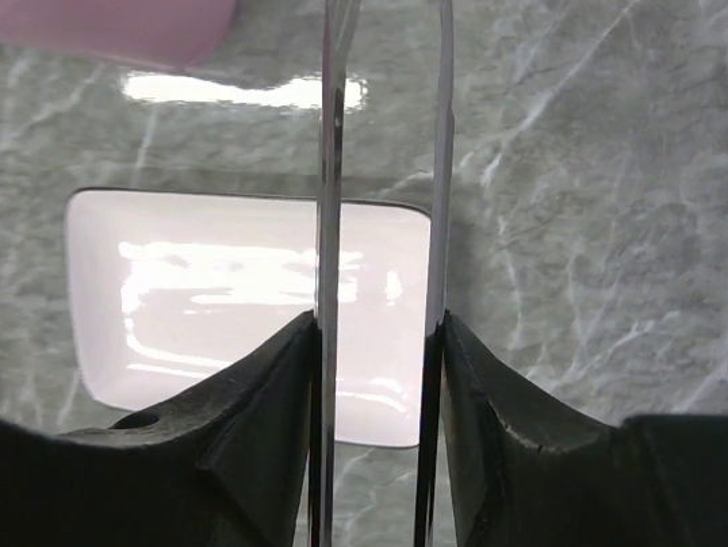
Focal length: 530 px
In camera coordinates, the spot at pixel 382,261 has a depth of 317 millimetres.
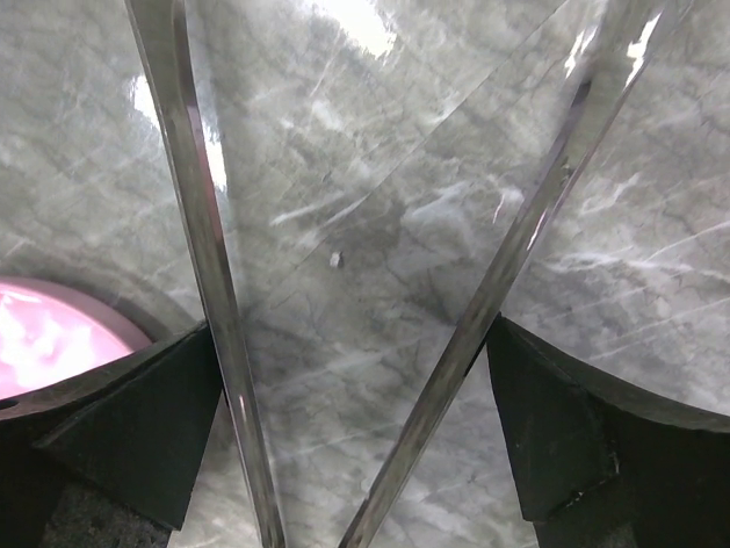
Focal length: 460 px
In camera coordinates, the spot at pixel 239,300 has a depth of 150 millimetres.
